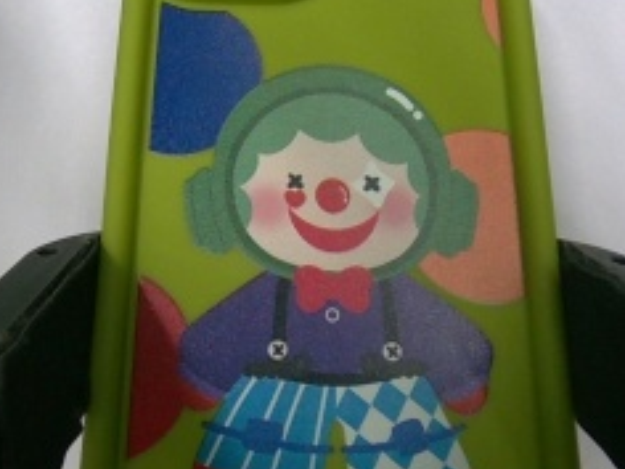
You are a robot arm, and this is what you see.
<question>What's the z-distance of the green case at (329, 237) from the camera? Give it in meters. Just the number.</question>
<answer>0.083</answer>
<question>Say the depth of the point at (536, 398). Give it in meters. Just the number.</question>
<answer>0.080</answer>
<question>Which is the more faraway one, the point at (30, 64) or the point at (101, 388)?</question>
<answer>point at (30, 64)</answer>
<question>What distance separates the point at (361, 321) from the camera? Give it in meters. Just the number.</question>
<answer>0.080</answer>
